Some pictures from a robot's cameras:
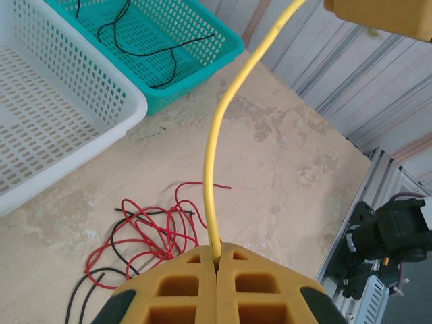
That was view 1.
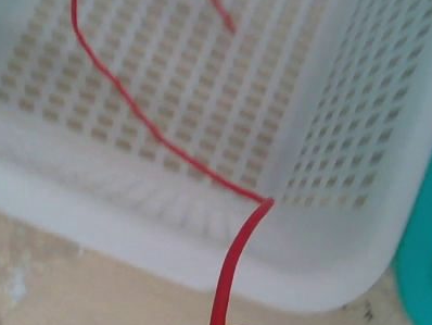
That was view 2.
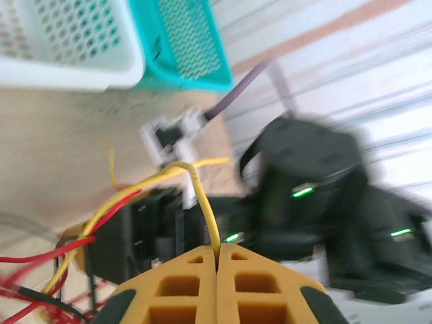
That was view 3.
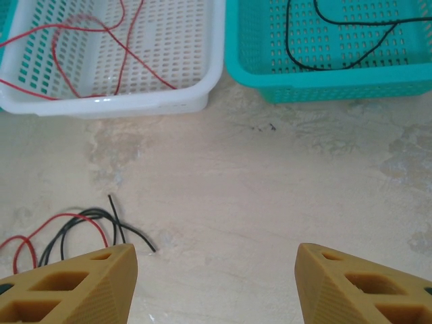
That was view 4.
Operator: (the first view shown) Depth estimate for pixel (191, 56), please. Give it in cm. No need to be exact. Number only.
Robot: 59
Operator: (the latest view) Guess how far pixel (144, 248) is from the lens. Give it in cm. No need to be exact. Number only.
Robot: 33
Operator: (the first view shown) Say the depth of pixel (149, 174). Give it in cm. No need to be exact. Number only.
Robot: 43
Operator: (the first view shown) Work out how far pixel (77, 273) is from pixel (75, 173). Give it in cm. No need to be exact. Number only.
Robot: 14
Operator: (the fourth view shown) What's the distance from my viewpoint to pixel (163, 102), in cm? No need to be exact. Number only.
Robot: 26
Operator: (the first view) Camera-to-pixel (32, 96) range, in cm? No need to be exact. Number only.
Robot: 42
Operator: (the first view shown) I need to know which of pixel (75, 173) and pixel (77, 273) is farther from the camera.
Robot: pixel (75, 173)
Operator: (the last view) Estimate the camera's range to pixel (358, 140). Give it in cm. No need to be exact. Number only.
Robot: 32
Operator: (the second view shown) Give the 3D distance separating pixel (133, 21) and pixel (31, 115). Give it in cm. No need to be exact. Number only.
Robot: 9
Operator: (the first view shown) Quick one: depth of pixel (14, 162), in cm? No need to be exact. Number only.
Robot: 36
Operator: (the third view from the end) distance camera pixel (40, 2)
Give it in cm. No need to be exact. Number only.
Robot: 27
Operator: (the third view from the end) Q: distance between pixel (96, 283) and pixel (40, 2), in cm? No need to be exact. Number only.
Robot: 18
